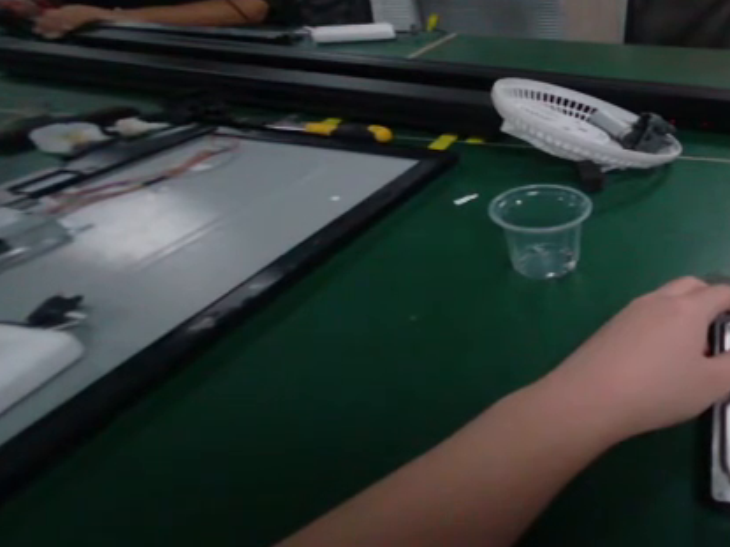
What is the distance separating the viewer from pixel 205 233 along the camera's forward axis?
564 millimetres

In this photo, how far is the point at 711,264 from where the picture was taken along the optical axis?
0.39 metres

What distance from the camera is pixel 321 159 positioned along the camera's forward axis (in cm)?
64.9

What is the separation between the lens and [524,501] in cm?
25.3

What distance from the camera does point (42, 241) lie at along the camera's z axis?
60.0cm

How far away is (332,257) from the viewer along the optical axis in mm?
501

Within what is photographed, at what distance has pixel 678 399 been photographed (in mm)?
265

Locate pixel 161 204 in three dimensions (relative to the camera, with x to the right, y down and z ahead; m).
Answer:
(-0.170, -0.090, 0.629)

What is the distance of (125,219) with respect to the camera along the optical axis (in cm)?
61.5

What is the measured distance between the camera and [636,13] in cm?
131.5

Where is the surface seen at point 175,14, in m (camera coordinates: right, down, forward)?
(-0.376, -0.704, 1.294)
